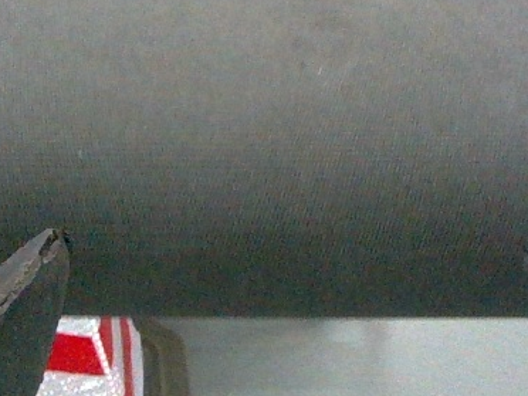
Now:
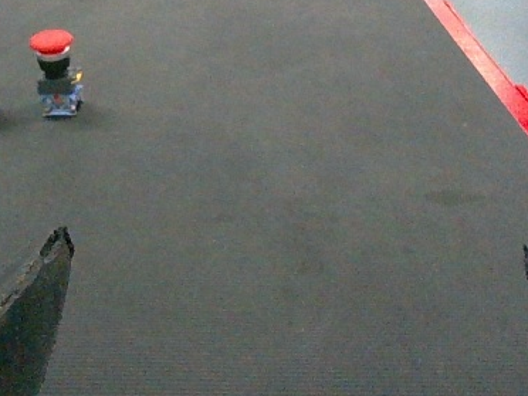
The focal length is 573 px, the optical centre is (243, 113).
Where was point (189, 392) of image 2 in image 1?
[163, 119]
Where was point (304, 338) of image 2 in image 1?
[322, 75]
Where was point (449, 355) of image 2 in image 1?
[520, 88]
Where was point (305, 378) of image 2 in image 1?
[326, 107]
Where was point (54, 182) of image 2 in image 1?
out of view
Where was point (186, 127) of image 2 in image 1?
out of view
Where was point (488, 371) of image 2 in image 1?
out of view
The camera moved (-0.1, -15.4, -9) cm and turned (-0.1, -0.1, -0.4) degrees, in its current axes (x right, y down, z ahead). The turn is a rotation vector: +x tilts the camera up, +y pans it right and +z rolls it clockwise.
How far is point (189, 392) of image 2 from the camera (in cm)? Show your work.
Match in image 1: (163, 119)
Lens distortion: small
With the camera's turn undone = (163, 119) rotated by (0.1, 0.1, 0.4) degrees = (164, 117)
Shift in y = 117 - 392 = -275 px
Pixels from centre = 117 - 113 = 4 px
Depth = (focal length * move down - pixels from centre * move ahead) / shift = (573 * (-15.4) - 4 * (-9)) / (-275) = (-8824.2 - (-36)) / (-275) = -8788.2 / (-275) = 32.0 cm
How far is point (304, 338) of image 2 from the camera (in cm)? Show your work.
Match in image 1: (322, 75)
Lens distortion: small
With the camera's turn undone = (322, 75) rotated by (0.1, 0.1, 0.4) degrees = (323, 75)
Shift in y = 75 - 338 = -263 px
Pixels from centre = 75 - 113 = -38 px
Depth = (focal length * move down - pixels from centre * move ahead) / shift = (573 * (-15.4) - (-38) * (-9)) / (-263) = (-8824.2 - 342) / (-263) = -9166.2 / (-263) = 34.9 cm
